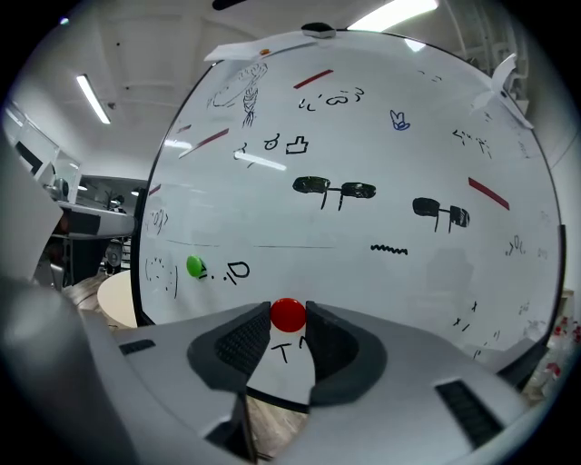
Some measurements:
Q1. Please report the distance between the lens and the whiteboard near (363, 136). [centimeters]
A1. 12.1 centimeters.

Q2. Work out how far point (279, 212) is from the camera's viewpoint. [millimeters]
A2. 138 millimeters.

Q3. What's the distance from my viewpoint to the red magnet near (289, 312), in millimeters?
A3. 103 millimeters.

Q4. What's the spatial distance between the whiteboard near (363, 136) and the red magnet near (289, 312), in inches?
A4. 7.5 inches.

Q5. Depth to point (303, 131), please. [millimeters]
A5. 140 millimeters.

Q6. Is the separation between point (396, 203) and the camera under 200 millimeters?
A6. Yes.

